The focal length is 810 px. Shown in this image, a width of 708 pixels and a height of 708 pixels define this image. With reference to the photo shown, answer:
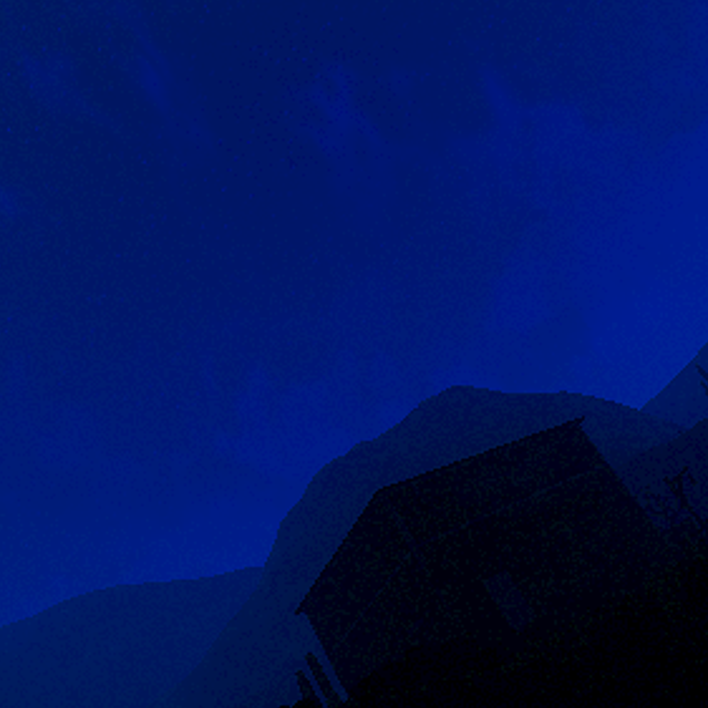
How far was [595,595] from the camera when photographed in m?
23.1

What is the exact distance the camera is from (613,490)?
30.3m

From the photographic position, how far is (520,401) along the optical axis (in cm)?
7505

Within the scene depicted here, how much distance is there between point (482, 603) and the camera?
25.1 meters

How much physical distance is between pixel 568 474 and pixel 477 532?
209 inches

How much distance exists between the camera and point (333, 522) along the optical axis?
72176mm

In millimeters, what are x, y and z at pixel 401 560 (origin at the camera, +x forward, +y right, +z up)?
(26269, 1762, -6547)

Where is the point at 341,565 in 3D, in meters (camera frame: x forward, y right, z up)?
(29.36, -0.17, -7.40)

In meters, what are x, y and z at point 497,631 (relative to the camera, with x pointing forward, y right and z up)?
(24.63, 4.56, -8.37)

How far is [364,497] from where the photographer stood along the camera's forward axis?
7139 centimetres

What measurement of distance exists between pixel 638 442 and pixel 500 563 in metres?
39.9

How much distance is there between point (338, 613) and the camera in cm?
3005

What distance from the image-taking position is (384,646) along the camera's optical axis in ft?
91.7

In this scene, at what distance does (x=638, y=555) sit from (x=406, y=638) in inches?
318

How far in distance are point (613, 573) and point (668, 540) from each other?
5467 millimetres

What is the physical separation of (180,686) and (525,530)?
62.0m

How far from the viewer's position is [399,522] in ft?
85.5
